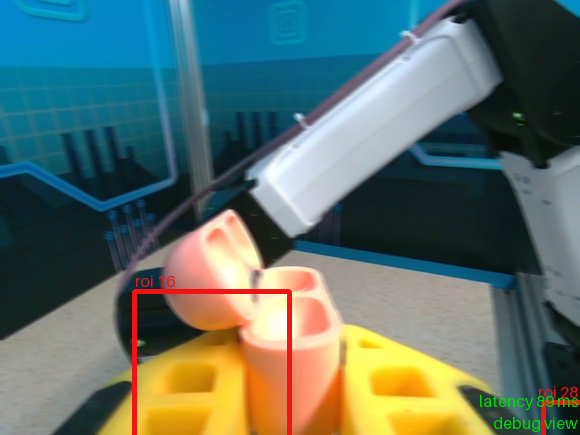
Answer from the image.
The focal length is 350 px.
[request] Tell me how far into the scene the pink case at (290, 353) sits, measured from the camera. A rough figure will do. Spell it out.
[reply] Sixty-five millimetres
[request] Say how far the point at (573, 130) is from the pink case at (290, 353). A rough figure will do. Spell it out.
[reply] Two hundred sixty-three millimetres
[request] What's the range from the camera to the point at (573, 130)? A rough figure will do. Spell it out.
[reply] Two hundred thirty millimetres
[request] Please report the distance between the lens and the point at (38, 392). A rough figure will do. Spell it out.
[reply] Four hundred fifty-four millimetres
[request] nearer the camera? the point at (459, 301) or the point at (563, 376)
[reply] The point at (563, 376)
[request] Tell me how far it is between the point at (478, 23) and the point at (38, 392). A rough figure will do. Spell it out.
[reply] Six hundred twelve millimetres
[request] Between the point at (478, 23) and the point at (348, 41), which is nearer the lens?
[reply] The point at (478, 23)
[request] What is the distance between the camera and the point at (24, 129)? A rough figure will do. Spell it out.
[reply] Five hundred fifty-one millimetres
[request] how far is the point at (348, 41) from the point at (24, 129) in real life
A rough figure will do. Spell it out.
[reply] Five hundred seventy-eight millimetres
